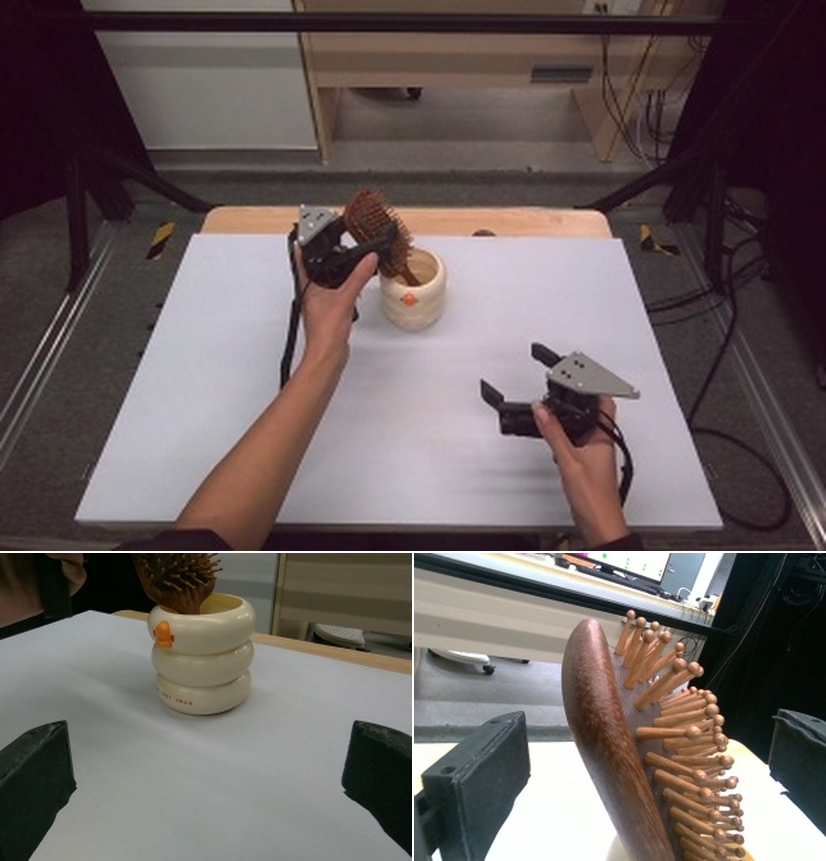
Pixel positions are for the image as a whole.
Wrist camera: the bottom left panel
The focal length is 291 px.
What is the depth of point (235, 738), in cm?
26.2
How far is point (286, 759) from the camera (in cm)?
23.7
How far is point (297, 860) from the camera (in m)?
0.169
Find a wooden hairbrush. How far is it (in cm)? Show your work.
Position in the image: (177, 577)
Endpoints: (140, 583), (215, 583)
Apparent size = 215 - 140 = 75 px
True size ≈ 7.1 cm
Distance = focal length · true size / apparent size = 291 · 7.1 / 75 = 27.5 cm
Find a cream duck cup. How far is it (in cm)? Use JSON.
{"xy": [203, 653], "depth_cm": 25.2}
